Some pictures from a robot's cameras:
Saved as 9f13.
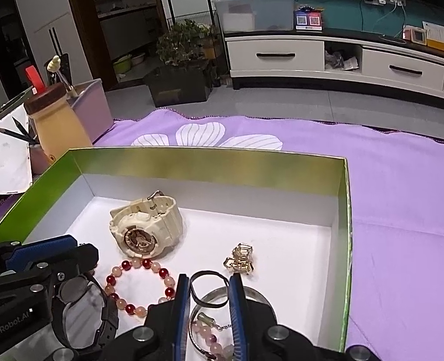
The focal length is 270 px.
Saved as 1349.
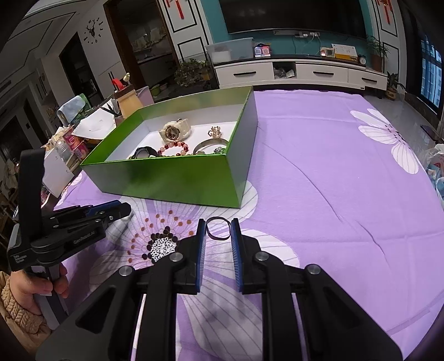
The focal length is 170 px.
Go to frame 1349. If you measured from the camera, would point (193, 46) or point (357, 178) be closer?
point (357, 178)

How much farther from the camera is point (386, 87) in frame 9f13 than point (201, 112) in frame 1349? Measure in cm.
109.0cm

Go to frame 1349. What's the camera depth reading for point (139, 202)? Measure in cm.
approx. 23.2cm

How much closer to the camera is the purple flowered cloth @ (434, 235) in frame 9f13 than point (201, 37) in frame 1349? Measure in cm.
128.5cm

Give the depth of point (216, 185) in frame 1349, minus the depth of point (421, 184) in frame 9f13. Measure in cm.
-8.0cm

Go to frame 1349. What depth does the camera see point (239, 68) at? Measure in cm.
approx. 146.1cm

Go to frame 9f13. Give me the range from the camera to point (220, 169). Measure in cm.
approx. 21.9cm

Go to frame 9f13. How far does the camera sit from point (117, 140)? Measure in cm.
approx. 41.3cm

